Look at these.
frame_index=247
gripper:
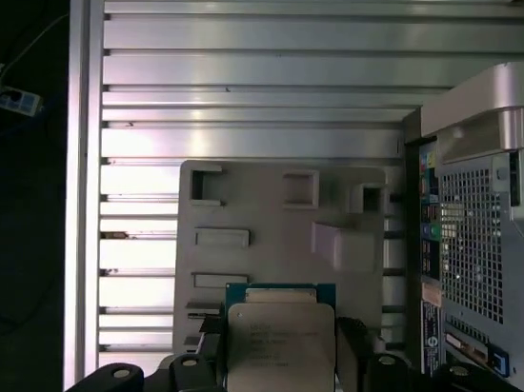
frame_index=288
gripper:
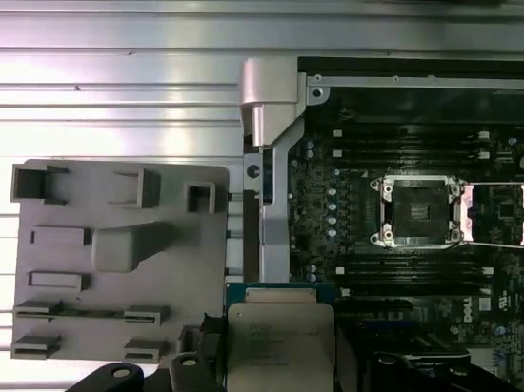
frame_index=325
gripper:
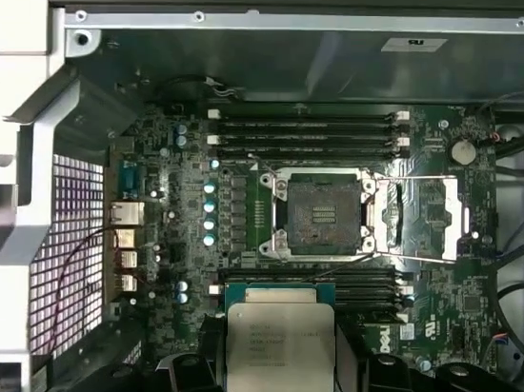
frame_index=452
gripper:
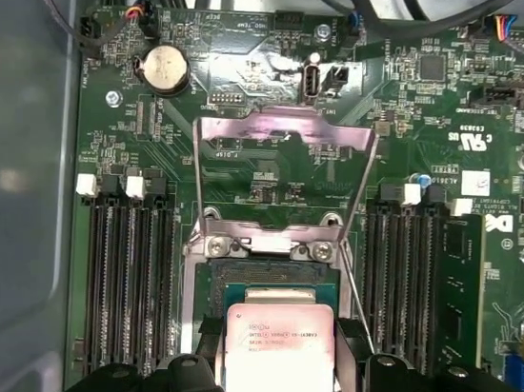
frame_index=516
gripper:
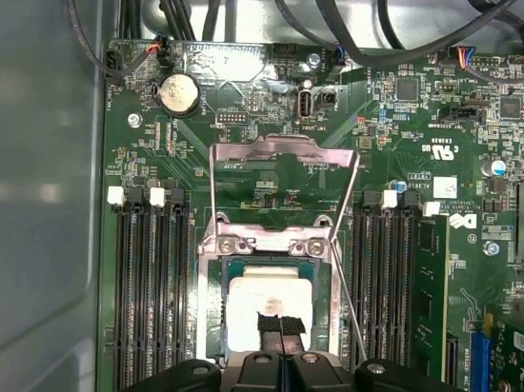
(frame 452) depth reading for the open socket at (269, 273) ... 6.4 in
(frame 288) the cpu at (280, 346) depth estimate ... 6.0 in
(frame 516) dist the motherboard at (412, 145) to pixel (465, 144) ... 1.2 in
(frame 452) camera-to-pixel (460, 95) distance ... 6.9 in
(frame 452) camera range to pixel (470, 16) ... 6.6 in
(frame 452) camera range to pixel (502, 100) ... 6.7 in
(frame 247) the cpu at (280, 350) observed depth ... 5.9 in
